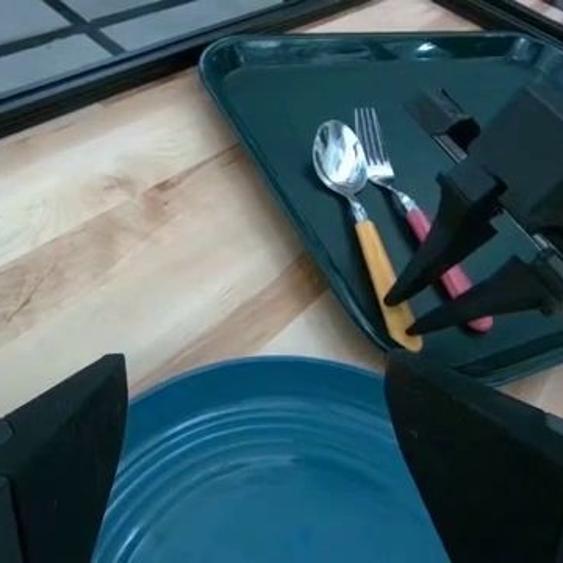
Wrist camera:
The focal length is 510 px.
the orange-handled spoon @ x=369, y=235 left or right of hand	right
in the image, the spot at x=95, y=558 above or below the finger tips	below
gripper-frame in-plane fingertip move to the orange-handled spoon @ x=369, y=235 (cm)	right: 10, then down: 3
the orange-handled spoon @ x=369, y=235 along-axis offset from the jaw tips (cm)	24
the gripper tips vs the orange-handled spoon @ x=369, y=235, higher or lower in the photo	lower
